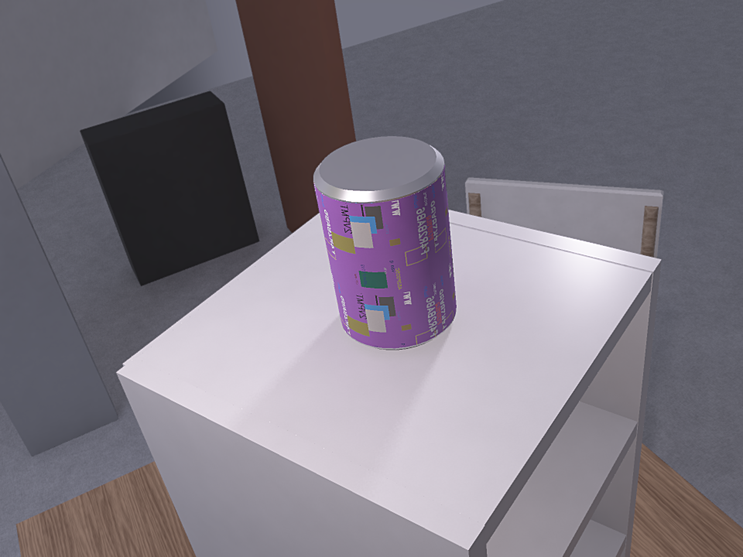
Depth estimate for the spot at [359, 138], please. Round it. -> Roughly 13 feet.
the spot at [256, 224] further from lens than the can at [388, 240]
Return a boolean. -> True
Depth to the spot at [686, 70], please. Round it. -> Roughly 14 feet.
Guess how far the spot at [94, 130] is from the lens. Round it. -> Roughly 9 feet.
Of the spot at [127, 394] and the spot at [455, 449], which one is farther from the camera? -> The spot at [127, 394].
